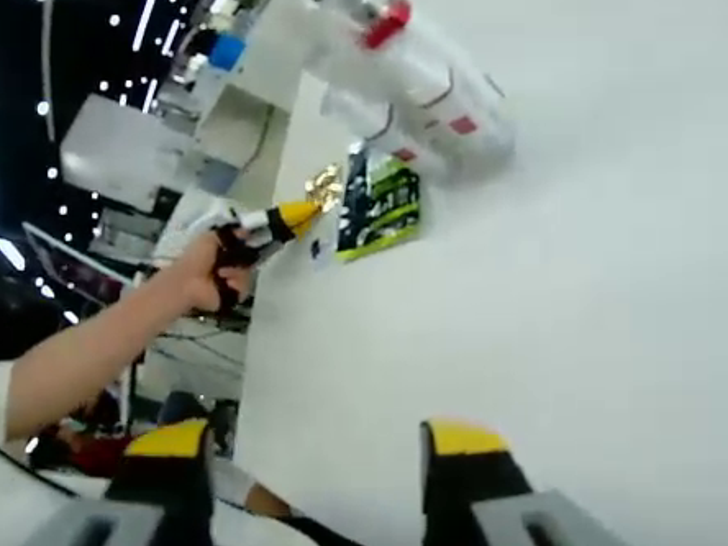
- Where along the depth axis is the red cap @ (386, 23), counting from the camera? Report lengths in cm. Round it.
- 17 cm
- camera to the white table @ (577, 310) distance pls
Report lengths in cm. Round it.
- 17 cm
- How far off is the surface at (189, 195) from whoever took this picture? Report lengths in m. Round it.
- 1.89 m
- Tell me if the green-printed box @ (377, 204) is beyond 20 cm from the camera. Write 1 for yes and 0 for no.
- 1
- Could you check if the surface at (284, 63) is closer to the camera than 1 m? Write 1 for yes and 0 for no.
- 0
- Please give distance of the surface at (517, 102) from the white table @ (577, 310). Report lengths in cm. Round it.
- 17 cm
